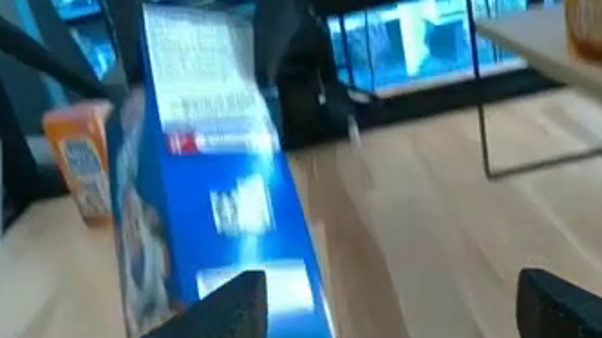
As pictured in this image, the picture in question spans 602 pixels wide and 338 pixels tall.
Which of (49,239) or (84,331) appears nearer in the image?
(84,331)

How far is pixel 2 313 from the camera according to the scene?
0.515 metres

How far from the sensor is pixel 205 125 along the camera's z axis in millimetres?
174

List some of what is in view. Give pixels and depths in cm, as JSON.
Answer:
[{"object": "blue box", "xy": [216, 210], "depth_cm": 16.3}]

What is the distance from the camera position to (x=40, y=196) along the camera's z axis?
76.6 cm

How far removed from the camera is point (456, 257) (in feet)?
1.423

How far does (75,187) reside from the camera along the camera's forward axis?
2.087 feet

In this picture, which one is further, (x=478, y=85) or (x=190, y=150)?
(x=478, y=85)

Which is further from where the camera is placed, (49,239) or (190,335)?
(49,239)

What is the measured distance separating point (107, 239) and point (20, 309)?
116 millimetres

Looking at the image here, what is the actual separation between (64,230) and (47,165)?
161mm

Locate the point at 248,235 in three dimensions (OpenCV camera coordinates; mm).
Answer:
(-14, 19, 163)

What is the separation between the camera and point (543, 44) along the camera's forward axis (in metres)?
0.373

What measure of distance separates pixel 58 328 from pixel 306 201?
24.7cm

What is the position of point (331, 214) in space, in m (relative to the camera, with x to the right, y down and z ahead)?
(0.030, 0.043, 0.549)

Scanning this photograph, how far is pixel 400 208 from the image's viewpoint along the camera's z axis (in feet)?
1.737

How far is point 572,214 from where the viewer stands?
453 millimetres

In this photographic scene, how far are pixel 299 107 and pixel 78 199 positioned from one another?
27.7 cm
